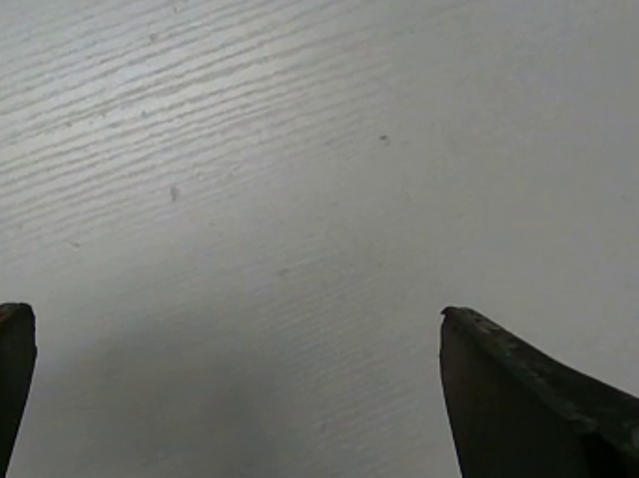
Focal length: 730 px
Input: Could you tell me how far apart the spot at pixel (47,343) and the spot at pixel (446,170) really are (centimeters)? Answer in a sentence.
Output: It comes to 18 cm.
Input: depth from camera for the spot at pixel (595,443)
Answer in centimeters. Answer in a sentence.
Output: It's 8 cm away.
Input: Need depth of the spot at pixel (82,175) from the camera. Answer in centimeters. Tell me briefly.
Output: 28 cm, roughly.
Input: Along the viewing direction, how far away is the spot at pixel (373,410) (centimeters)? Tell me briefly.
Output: 31 cm, roughly.
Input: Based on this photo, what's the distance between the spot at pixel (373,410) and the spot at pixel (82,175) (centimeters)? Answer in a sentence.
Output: It comes to 15 cm.
